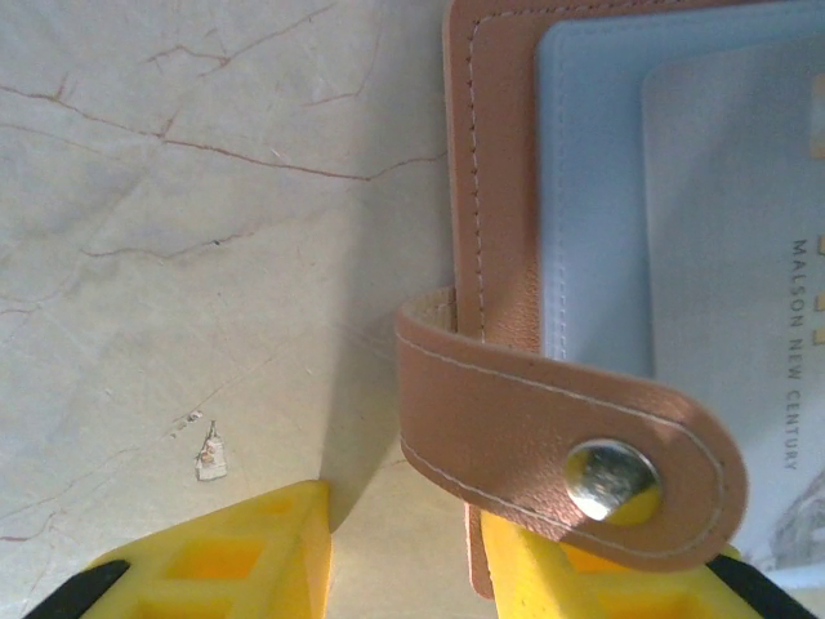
Position of the pale VIP card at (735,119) w.r.t. the fingertips, camera axes x right, y down, z forward, in cm. Answer: [4.3, -6.1, -2.6]
what's the x/y/z offset of the round shiny metal snap from the fingertips in cm? camera axes: x right, y down, z forward Answer: [2.1, -1.7, -4.1]
